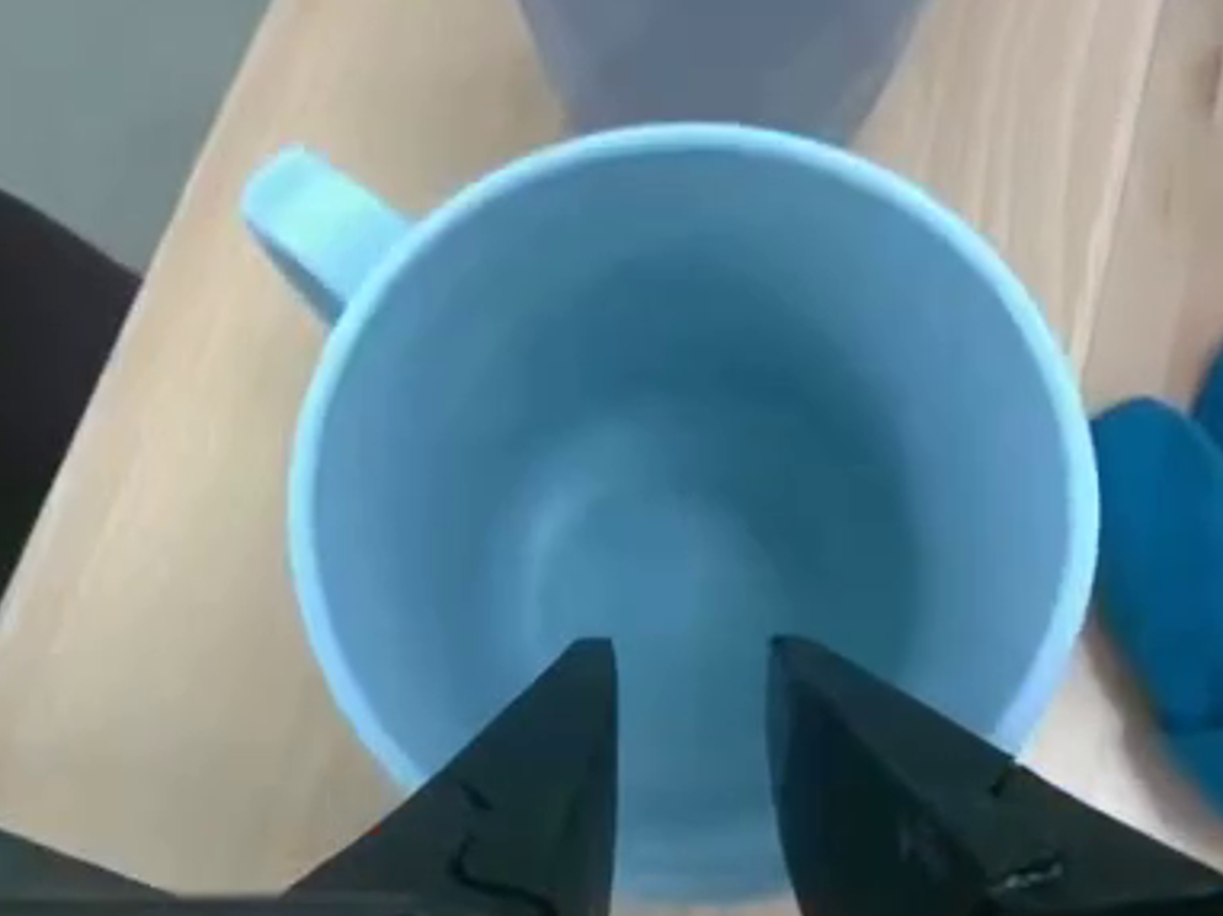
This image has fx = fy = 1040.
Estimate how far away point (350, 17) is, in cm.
23.9
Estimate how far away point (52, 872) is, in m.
0.177
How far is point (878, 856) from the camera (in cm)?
7.4
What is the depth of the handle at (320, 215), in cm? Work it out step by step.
Physical span: about 1.5 cm
Edges: (279, 264), (349, 181)
Apparent span = sqrt((349 - 279)^2 + (264 - 181)^2) = 109 px
Depth = focal length * physical span / apparent span = 1040 * 1.5 / 109 = 14.3 cm
